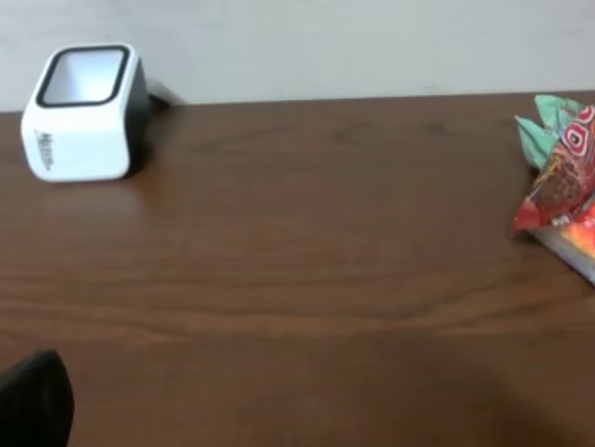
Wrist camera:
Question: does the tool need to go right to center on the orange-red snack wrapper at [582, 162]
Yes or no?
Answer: Yes.

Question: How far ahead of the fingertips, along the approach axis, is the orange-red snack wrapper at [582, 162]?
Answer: Something like 11.1 inches.

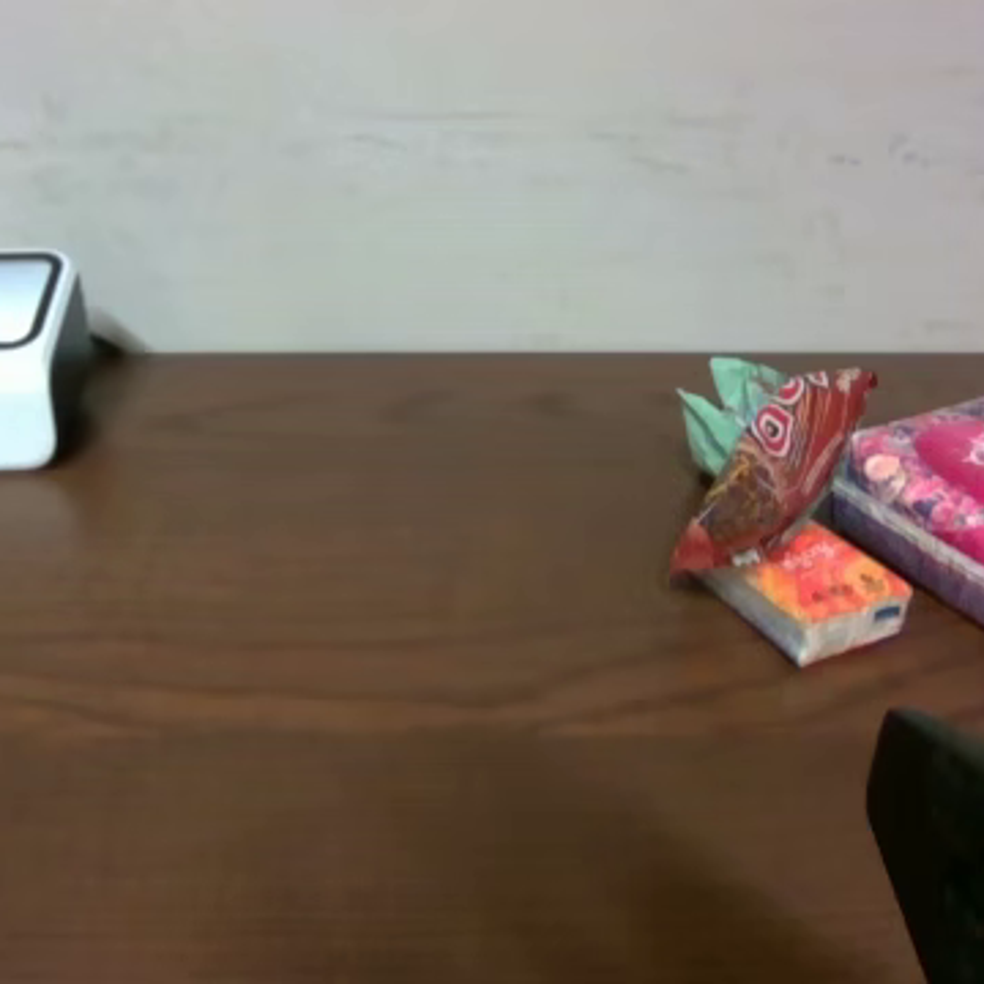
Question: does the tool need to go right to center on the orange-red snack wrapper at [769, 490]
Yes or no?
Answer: Yes.

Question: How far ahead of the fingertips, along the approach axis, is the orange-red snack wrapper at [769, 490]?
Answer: Something like 10.5 inches.

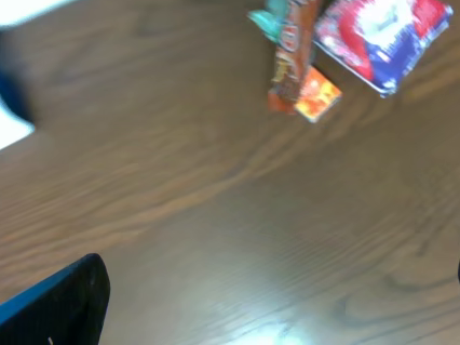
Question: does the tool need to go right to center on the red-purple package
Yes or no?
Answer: Yes.

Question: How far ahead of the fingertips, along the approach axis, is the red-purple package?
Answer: Something like 14.7 inches.

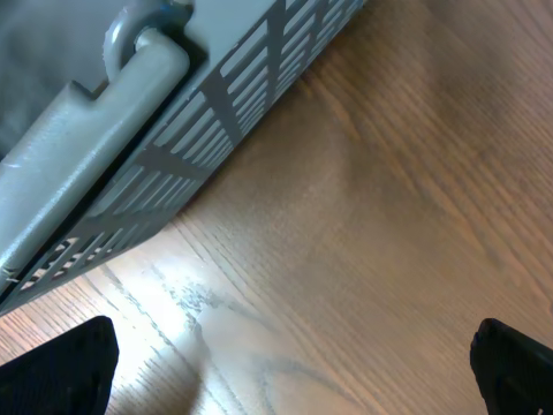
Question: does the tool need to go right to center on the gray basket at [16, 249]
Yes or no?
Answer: No.

